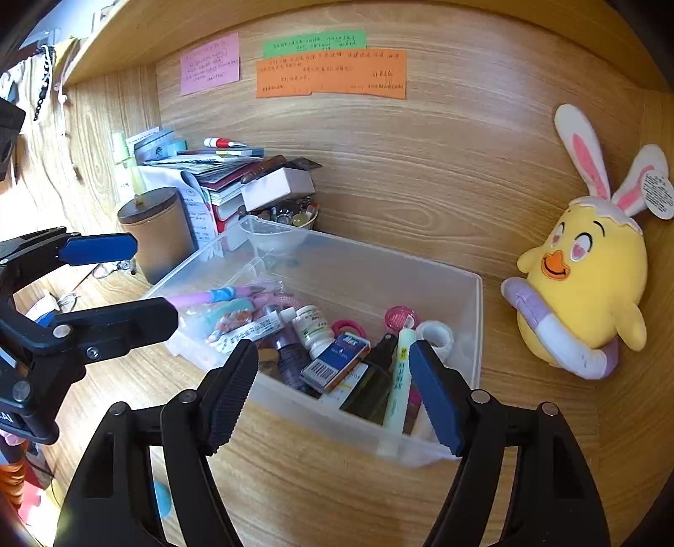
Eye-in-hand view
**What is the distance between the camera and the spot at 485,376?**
20.6 centimeters.

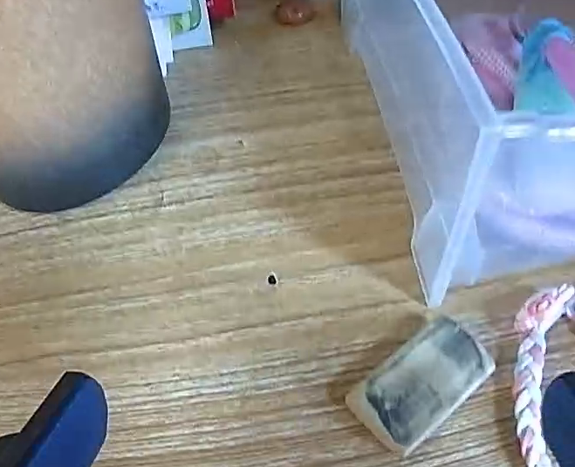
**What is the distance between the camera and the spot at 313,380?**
15.4 centimeters.

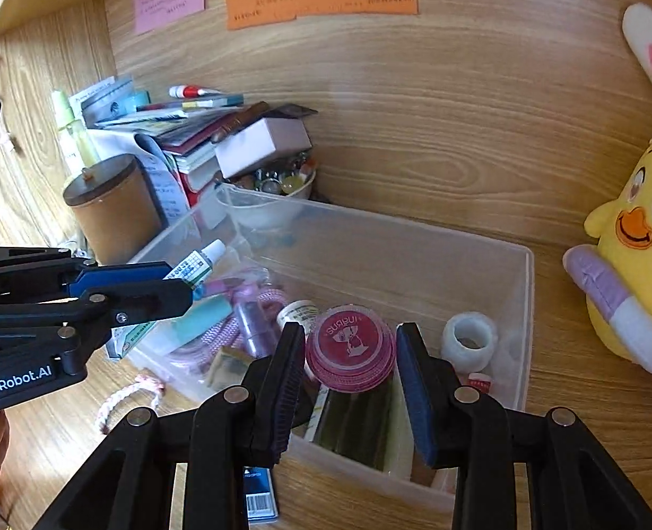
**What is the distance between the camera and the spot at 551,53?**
17.6 centimeters.

